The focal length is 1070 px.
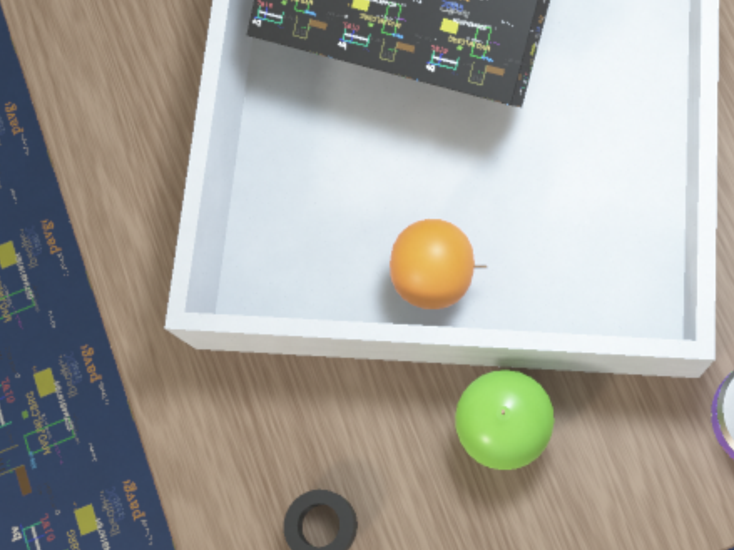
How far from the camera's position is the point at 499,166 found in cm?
87.7

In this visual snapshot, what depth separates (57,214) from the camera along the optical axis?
180.3 centimetres

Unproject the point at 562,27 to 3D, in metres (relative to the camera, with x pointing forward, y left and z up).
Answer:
(0.902, -0.167, 0.212)

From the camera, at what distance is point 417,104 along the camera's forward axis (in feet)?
2.96

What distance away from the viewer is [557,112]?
88.2 centimetres

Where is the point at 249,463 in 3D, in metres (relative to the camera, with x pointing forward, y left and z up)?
(0.845, 0.090, -0.147)

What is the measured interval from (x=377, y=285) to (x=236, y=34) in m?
0.24

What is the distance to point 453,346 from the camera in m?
0.78

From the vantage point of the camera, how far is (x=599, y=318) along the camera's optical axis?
0.83 meters

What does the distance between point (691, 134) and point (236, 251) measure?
380 mm

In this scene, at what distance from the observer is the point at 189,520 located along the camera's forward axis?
840mm

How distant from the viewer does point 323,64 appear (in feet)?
3.03

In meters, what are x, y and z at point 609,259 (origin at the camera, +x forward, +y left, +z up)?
(0.842, -0.194, 0.012)

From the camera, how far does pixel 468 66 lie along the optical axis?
0.80 m
